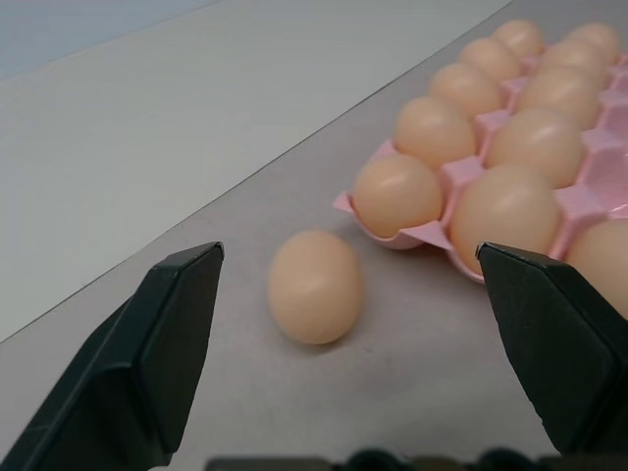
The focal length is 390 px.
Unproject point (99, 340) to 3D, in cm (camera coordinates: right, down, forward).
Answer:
(-3.5, 1.7, 6.3)

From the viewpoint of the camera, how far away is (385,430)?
0.437ft

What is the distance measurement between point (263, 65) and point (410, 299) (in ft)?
1.058

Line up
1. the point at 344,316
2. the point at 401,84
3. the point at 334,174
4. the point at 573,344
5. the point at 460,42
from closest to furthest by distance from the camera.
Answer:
the point at 573,344, the point at 344,316, the point at 334,174, the point at 401,84, the point at 460,42

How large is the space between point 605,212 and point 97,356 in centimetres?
17.7

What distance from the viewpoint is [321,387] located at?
147 millimetres

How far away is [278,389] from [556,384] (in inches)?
4.02

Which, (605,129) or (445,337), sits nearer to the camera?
(445,337)

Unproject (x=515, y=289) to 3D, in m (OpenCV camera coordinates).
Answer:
(0.045, 0.012, 0.086)

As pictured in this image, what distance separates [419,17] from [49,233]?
45.0cm

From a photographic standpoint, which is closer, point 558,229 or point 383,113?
point 558,229

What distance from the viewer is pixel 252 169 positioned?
259 mm

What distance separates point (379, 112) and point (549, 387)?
10.03 inches

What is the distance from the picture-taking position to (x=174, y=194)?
249 mm

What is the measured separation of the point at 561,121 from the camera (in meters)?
0.171

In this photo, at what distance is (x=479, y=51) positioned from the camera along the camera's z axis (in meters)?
0.241

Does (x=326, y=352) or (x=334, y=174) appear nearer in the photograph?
(x=326, y=352)

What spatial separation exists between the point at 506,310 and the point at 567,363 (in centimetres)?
2.1

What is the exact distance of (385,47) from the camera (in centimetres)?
39.6

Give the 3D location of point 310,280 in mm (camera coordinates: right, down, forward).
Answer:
(-1, 16, 144)

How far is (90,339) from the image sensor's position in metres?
0.064

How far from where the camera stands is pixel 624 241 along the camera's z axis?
128 mm

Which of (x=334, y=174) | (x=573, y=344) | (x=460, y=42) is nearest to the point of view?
(x=573, y=344)
